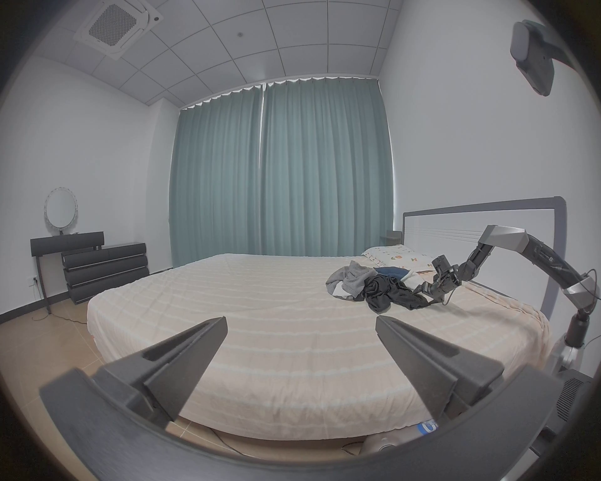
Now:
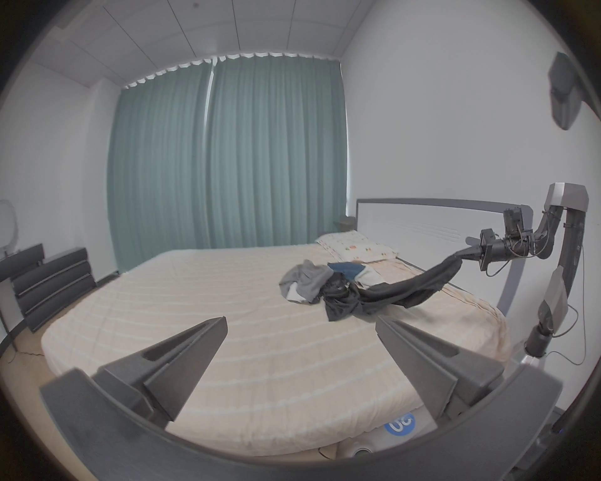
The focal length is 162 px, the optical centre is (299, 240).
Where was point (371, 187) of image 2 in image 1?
[417, 199]
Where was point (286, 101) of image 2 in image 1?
[332, 122]
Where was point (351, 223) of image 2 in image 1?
[398, 237]
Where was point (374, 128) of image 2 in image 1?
[416, 141]
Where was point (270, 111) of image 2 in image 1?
[318, 132]
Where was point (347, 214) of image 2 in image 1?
[394, 229]
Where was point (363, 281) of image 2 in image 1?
[407, 283]
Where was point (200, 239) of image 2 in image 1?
[252, 246]
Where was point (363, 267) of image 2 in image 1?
[408, 271]
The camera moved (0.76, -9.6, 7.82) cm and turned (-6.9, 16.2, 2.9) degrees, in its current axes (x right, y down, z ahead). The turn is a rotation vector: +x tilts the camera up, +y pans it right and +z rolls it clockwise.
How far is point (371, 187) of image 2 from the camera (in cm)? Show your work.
Match in image 1: (417, 199)
Lens distortion: too large to triangulate
Depth by eye ≈ 138.8 cm
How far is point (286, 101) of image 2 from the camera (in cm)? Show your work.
Match in image 1: (332, 122)
Lens distortion: too large to triangulate
Depth by eye ≈ 156.9 cm
